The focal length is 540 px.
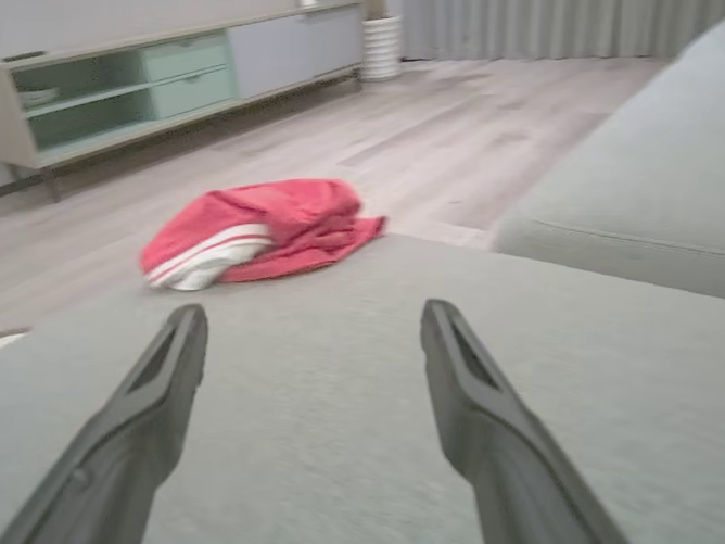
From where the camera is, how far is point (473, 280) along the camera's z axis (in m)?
0.420

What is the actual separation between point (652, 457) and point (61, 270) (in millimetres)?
1495

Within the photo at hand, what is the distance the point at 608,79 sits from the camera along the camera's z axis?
2.830 meters

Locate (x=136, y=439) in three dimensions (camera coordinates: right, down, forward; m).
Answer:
(-0.033, 0.025, 0.076)

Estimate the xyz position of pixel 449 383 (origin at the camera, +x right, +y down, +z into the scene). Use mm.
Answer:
(14, 18, 89)

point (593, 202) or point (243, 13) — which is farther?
point (243, 13)

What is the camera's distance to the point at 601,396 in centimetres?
28.7

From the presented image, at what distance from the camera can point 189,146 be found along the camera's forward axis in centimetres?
246.6

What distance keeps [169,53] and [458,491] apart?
2.346m

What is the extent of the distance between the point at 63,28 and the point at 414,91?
179.6 cm

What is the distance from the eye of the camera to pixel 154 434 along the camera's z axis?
0.080m

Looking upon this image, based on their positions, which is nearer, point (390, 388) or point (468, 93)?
point (390, 388)

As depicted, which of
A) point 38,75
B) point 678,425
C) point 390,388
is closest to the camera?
point 678,425

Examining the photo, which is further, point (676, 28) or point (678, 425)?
point (676, 28)

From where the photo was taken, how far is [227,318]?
0.394 metres

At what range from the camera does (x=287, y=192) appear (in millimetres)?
483

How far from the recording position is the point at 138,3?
7.663ft

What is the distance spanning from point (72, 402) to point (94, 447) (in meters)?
0.303

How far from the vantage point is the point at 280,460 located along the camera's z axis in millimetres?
267

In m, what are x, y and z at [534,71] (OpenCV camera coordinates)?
(1.006, -1.184, 3.273)

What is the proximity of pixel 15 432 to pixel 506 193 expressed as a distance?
4.755 feet

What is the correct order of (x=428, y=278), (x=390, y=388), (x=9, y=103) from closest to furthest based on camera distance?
(x=390, y=388) → (x=428, y=278) → (x=9, y=103)

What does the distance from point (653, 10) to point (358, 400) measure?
3691 mm
